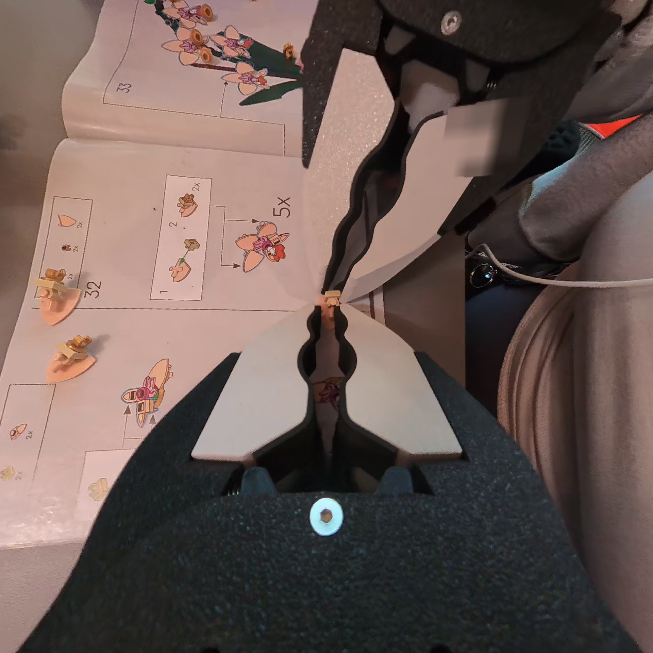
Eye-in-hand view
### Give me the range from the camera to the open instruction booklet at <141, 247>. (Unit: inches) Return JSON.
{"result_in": 5.7}

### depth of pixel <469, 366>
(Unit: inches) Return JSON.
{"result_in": 8.3}

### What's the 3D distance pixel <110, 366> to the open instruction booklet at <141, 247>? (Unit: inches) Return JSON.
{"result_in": 2.5}

